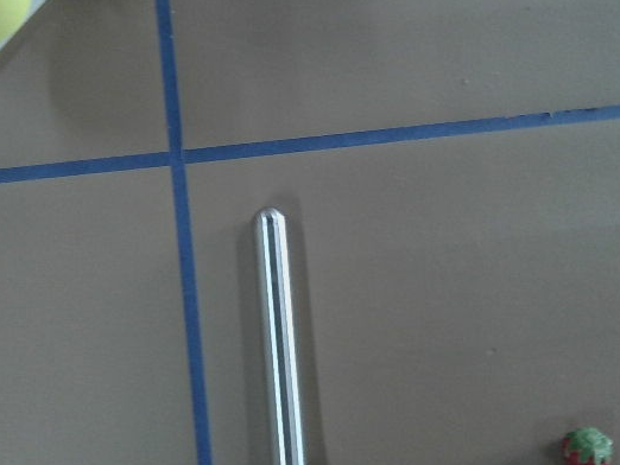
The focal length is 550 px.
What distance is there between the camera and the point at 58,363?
36.5cm

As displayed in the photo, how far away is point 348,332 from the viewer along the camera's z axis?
383 mm

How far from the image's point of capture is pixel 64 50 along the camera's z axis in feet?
1.208

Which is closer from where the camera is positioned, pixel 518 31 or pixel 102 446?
pixel 102 446

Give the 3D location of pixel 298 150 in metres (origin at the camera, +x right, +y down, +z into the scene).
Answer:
(-0.008, -0.057, 0.382)

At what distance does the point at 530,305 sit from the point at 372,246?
0.120 m

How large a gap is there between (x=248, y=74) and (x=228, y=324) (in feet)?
0.568

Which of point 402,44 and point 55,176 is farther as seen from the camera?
point 402,44

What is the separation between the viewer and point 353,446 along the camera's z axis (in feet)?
1.255

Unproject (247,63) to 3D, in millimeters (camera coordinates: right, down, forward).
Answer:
(-43, -117, 380)

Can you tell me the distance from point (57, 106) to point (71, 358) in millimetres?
170

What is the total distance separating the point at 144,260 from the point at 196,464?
0.467 feet

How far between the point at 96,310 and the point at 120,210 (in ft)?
0.226

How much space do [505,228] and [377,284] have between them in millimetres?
100

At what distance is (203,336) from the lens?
374mm

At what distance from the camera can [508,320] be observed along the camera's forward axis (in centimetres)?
39.4

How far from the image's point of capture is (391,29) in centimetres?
39.0

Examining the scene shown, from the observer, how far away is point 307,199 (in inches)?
15.05

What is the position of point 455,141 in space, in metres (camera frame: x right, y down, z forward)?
(0.103, -0.064, 0.393)

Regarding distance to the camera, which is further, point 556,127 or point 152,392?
point 556,127

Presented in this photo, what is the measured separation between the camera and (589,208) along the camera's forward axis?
1.316 feet
